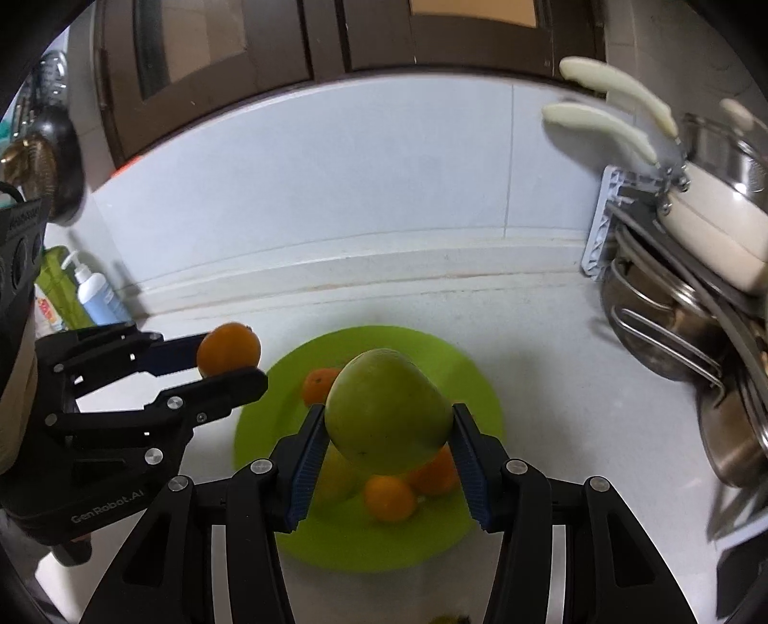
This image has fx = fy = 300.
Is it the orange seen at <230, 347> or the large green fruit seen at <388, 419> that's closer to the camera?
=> The large green fruit.
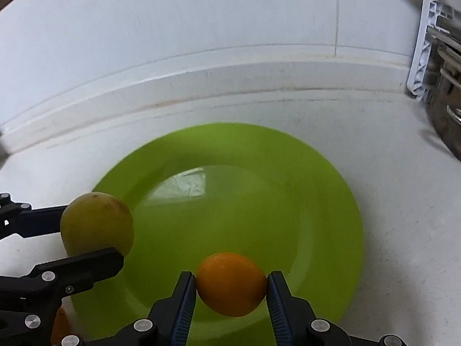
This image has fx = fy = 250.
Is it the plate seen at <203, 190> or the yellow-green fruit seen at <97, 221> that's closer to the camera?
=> The yellow-green fruit.
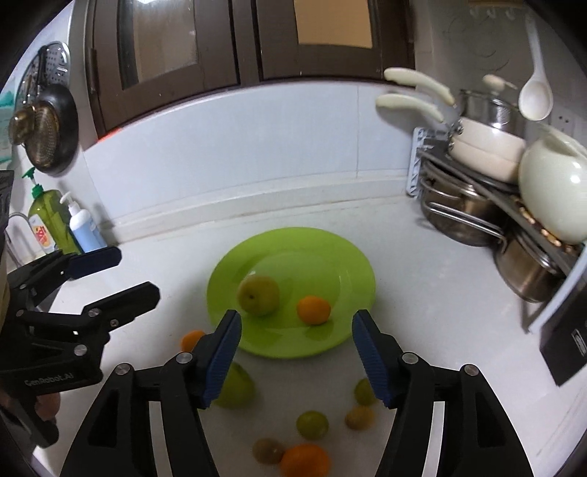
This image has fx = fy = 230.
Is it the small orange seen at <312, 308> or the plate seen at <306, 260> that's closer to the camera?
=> The small orange.
